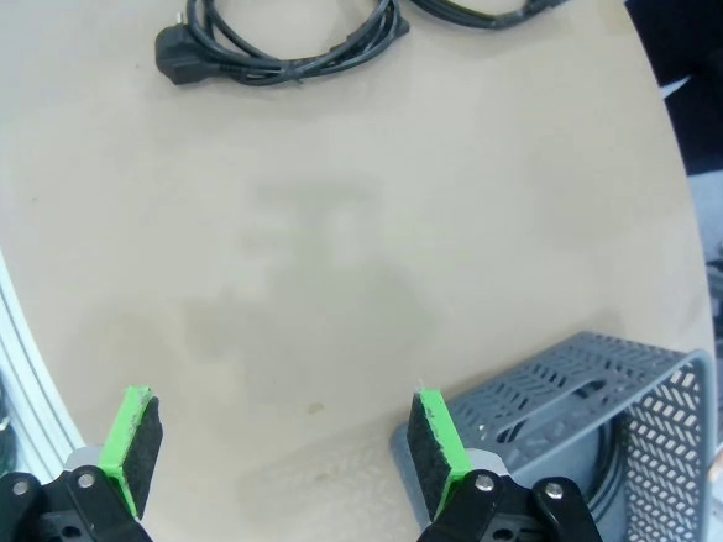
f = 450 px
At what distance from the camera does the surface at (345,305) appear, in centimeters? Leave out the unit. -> 31.5
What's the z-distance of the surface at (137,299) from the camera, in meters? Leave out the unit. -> 0.290
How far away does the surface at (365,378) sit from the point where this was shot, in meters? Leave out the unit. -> 0.322
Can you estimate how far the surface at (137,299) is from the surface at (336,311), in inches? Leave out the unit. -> 5.6
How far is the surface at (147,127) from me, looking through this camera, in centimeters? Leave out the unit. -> 28.2
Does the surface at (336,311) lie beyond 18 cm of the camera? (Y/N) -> Y
